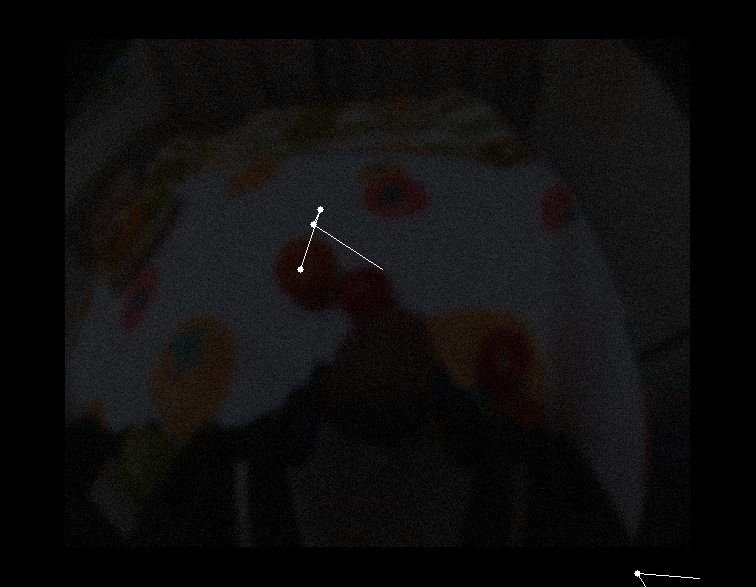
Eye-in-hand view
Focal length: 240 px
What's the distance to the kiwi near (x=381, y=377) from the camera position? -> 9.0 cm
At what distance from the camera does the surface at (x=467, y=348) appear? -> 13.0 cm
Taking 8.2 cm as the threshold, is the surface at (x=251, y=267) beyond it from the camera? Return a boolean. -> true
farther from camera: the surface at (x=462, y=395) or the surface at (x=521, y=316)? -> the surface at (x=521, y=316)
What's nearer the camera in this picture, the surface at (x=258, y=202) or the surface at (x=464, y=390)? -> the surface at (x=464, y=390)
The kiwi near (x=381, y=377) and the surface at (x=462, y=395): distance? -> 3.5 cm
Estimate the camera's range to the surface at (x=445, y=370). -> 10.7 cm
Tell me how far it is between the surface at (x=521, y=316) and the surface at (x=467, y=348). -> 4.6 cm
